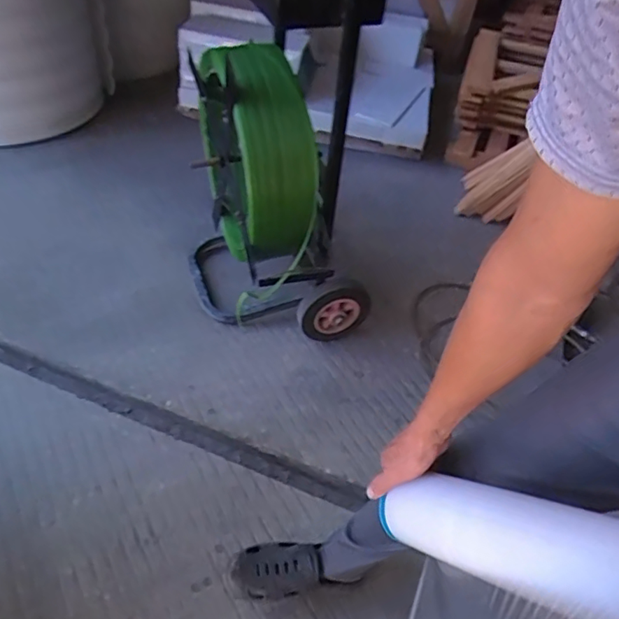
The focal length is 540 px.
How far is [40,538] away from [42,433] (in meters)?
0.259

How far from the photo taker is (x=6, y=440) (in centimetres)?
120.5

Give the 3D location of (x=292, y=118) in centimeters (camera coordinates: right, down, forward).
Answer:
(-3.6, -39.3, 111.7)

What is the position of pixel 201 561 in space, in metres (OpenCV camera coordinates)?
(-0.211, 0.491, 1.037)

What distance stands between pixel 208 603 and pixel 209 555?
8.7 centimetres

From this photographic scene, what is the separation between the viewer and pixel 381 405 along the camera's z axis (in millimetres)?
1327

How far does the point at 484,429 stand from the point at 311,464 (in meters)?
0.623

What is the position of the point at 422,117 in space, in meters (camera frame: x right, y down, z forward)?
(0.494, -0.840, 2.383)

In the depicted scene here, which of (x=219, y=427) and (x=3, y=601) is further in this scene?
(x=219, y=427)

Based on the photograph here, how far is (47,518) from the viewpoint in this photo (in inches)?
42.48

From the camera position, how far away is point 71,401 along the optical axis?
1316 mm

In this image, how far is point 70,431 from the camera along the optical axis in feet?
4.043

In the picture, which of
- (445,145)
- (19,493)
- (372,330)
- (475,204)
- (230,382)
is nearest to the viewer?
(19,493)

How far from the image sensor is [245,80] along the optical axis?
1110 millimetres

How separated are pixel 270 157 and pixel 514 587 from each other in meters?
0.874

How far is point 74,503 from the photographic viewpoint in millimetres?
1106

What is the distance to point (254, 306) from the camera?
4.890ft

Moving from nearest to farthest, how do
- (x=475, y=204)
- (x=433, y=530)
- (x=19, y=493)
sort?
1. (x=433, y=530)
2. (x=19, y=493)
3. (x=475, y=204)

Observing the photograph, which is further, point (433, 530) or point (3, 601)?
point (3, 601)

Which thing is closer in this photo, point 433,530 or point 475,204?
point 433,530

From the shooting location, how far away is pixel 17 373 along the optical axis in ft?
4.477

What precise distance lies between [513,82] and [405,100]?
45.9 centimetres

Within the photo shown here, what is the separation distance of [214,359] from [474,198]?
124.9cm
